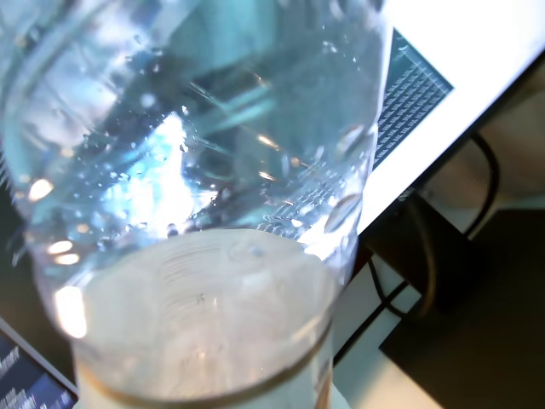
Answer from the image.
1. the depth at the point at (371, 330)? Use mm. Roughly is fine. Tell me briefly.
Estimated at 344mm.
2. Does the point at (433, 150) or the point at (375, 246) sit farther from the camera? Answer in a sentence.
It would be the point at (375, 246).
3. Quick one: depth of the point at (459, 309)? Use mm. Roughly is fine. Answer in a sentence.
The point at (459, 309) sits about 281mm away.
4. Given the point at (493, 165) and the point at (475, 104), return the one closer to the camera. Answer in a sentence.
I'd say the point at (475, 104).
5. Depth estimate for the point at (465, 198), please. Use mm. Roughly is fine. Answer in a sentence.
The camera is 359mm from the point at (465, 198).
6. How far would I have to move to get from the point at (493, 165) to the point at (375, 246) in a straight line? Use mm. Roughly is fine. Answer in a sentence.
That's roughly 112mm.
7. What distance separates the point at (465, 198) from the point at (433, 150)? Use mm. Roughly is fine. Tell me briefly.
Around 185mm.
